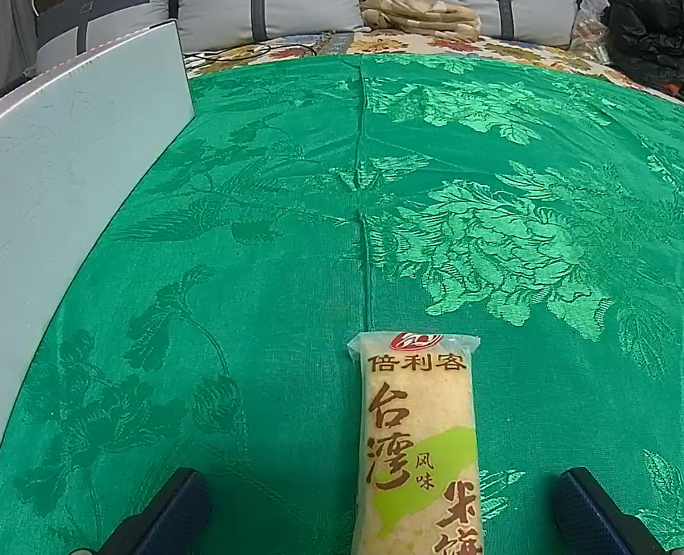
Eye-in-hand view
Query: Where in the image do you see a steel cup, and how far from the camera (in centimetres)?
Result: There isn't a steel cup in this view.
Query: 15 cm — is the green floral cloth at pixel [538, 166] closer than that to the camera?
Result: No.
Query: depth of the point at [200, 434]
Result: The depth at the point at [200, 434] is 12.1 cm.
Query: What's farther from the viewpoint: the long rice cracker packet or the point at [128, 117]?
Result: For the long rice cracker packet versus the point at [128, 117], the deeper object is the point at [128, 117].
